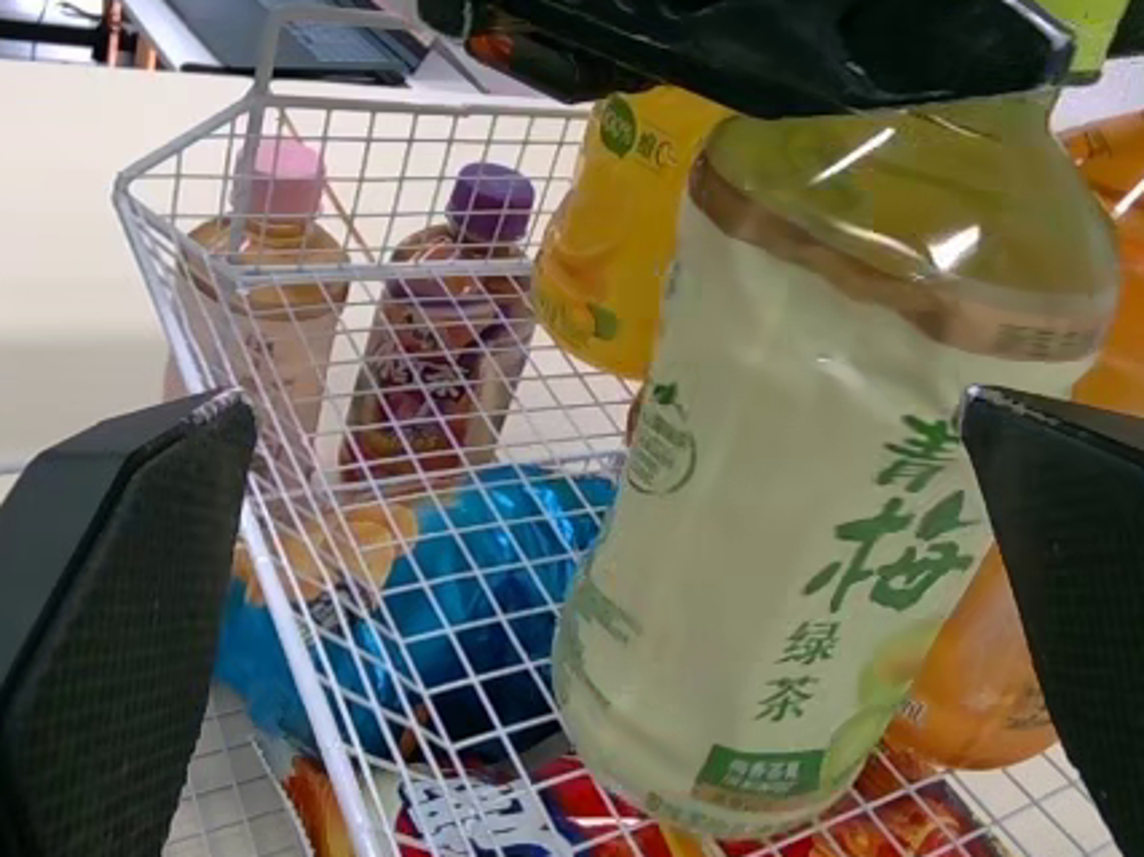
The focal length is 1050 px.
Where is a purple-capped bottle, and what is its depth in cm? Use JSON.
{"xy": [451, 338], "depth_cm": 38.7}
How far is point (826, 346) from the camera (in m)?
0.13
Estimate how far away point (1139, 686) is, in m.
0.07
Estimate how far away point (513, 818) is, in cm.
28.3
